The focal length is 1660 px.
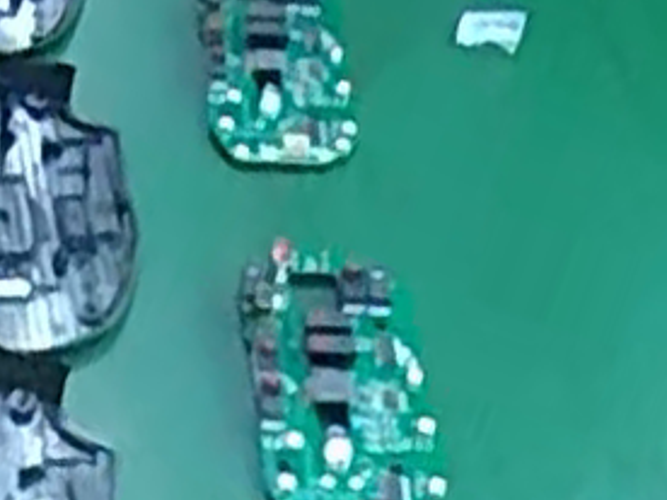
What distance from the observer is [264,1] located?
52.5 cm

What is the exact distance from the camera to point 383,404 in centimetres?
42.4

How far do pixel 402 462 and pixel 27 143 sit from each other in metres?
0.145

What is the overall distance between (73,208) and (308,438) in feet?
0.324

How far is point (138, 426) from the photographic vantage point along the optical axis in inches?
15.99

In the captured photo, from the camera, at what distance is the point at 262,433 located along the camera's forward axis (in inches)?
16.18

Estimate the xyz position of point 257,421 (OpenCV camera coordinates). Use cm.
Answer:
(-1.9, 4.3, 41.4)

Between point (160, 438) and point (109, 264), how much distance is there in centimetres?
6.2

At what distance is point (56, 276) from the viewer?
1.446ft

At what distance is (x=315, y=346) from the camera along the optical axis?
431mm

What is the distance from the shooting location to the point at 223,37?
50.9 cm

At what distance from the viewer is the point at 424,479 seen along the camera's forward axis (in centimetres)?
41.0

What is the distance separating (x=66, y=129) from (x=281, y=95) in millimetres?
66

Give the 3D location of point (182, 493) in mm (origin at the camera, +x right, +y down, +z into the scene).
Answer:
(-36, 59, 396)

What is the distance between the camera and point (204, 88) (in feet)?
1.626

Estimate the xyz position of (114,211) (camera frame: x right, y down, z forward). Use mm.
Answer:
(-61, -11, 461)
